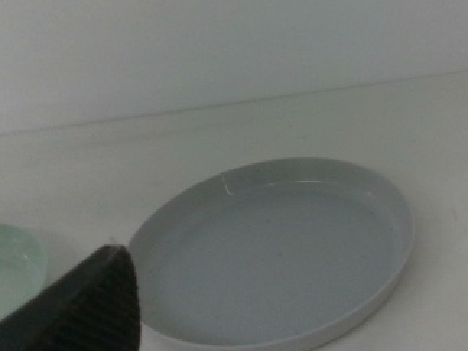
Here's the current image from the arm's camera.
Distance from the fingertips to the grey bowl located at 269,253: 12in.
